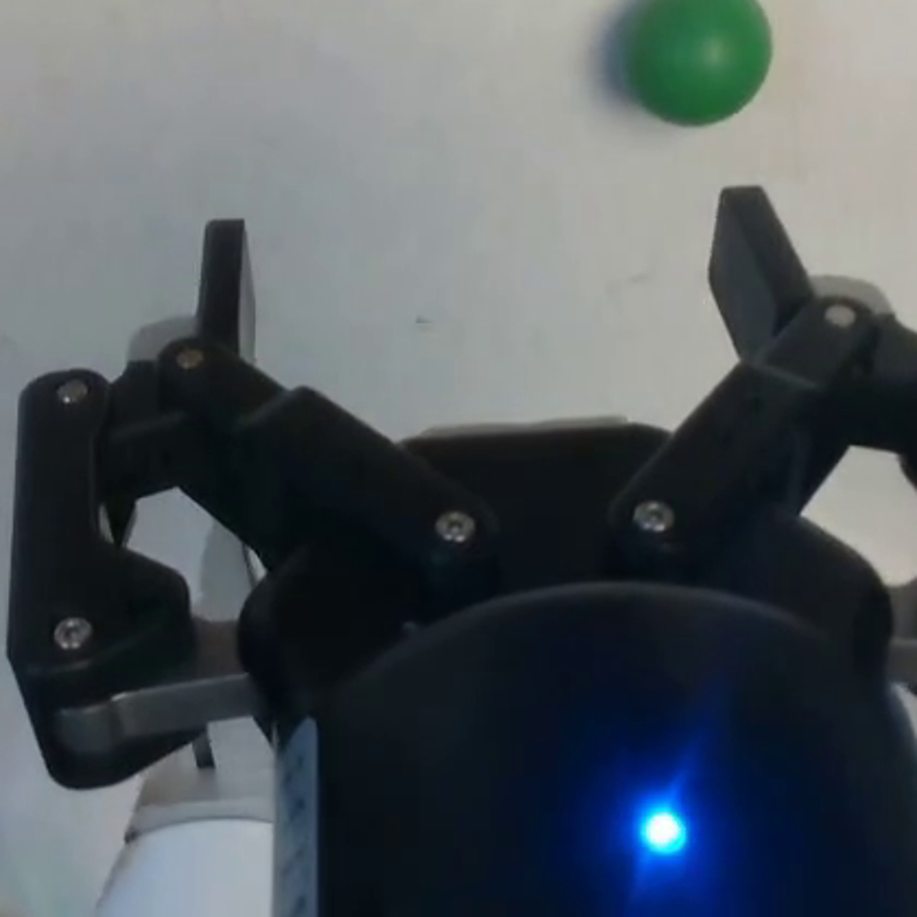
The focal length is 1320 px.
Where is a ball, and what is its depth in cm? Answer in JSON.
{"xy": [695, 51], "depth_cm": 38.0}
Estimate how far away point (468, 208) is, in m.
0.452
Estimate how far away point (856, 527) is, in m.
0.543
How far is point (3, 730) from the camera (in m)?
0.608
